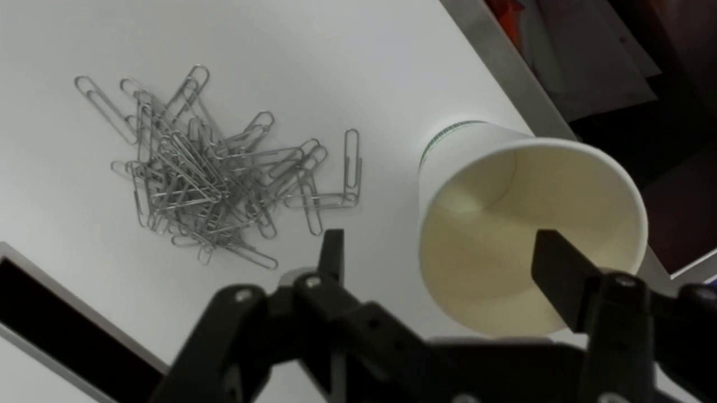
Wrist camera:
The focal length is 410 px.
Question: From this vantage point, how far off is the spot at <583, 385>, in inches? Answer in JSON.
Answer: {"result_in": 2.9}

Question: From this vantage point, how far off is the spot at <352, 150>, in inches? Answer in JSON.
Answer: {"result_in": 10.2}

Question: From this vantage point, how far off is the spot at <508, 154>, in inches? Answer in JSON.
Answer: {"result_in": 10.3}

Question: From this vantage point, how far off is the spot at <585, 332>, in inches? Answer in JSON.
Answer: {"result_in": 5.2}

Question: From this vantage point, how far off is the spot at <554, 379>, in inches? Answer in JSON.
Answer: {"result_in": 3.3}

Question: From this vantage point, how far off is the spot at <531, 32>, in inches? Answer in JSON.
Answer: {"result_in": 19.7}

